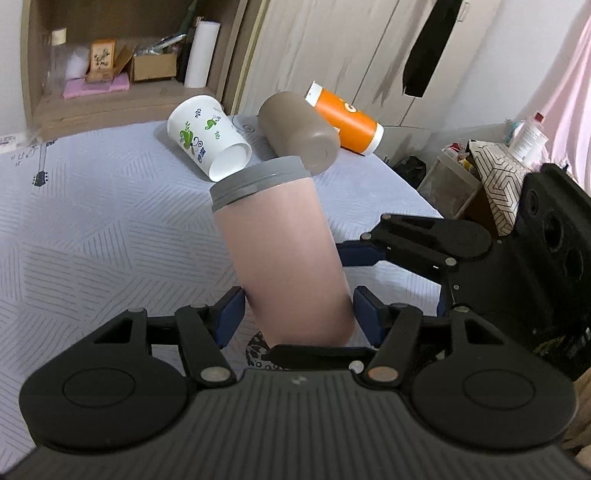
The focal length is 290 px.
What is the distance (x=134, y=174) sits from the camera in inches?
10.17

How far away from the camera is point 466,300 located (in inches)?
5.46

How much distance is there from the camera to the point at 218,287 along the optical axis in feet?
0.698

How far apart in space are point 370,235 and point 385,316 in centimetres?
10.5

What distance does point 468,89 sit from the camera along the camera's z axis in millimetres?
1082

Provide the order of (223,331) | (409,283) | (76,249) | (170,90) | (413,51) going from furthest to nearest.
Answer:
(413,51)
(170,90)
(409,283)
(76,249)
(223,331)

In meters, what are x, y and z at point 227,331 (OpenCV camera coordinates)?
(-0.028, 0.038, 0.111)

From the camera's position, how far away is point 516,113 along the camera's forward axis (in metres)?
0.928

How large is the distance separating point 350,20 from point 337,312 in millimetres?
740

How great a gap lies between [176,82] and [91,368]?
2.542ft

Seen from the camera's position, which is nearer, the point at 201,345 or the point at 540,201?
the point at 201,345

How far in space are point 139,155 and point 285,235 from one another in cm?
23.9

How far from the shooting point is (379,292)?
10.42 inches

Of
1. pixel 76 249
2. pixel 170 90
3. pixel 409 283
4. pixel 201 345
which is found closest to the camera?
pixel 201 345

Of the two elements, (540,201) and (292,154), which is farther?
(292,154)

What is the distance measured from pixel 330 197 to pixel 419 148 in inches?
50.28

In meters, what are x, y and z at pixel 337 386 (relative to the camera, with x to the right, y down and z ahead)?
(0.009, 0.032, 0.056)

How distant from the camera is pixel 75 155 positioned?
0.791 ft

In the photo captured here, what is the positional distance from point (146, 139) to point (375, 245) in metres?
0.291

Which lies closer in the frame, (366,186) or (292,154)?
(292,154)

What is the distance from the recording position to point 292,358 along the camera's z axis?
0.139 m

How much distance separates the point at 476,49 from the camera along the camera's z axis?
93.1 centimetres

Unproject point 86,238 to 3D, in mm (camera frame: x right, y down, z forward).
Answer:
(-175, 1, 192)
